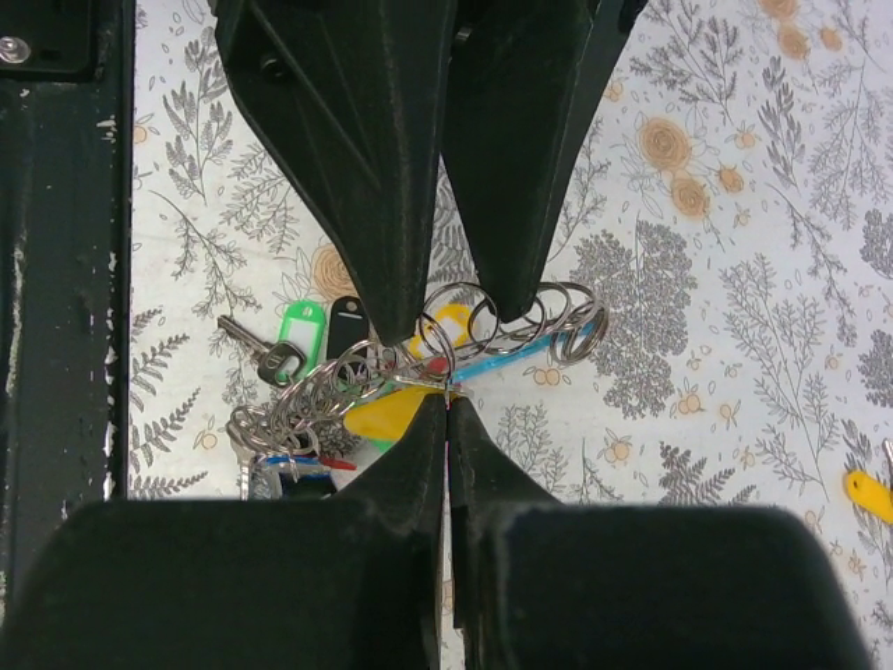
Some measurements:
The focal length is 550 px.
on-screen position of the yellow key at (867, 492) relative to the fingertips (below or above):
Below.
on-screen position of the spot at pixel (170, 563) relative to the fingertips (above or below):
Below.
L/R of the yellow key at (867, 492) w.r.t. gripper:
Right.
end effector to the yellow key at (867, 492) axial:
0.071 meters.
